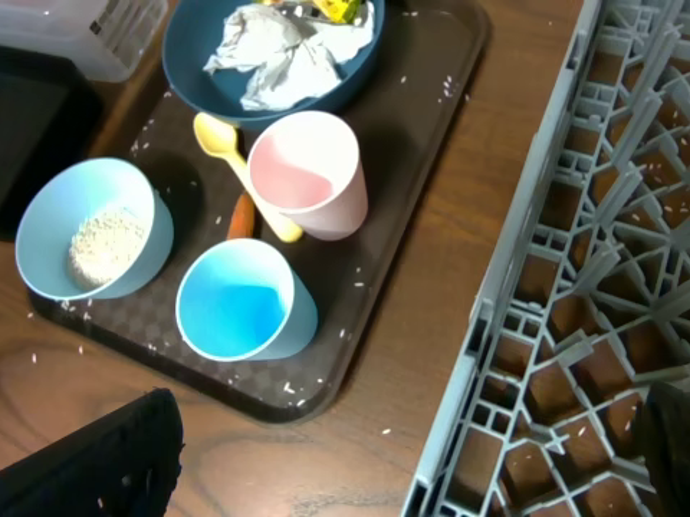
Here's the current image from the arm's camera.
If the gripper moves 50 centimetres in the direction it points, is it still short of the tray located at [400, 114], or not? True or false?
False.
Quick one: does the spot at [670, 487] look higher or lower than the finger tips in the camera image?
Lower.
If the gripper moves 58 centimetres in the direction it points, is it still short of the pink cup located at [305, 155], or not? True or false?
False.
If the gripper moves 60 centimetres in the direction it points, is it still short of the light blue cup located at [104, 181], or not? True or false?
False.
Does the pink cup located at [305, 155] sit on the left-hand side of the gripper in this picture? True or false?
True.
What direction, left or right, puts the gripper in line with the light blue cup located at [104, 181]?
Left.
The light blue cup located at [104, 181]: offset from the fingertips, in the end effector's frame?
Left: 25.4 centimetres, down: 3.5 centimetres and forward: 31.1 centimetres.
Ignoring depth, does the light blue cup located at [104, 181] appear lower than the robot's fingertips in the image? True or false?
False.
